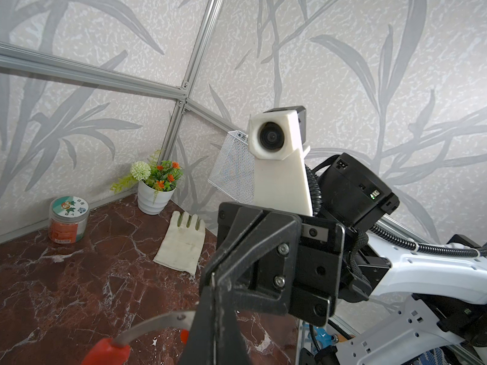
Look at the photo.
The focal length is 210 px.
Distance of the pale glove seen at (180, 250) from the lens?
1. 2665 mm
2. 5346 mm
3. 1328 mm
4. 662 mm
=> 4
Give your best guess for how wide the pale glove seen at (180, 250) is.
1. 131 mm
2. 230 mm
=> 1
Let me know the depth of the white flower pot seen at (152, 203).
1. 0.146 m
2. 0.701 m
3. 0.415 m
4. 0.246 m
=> 2
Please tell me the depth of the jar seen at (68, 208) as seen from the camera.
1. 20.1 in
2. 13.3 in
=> 1
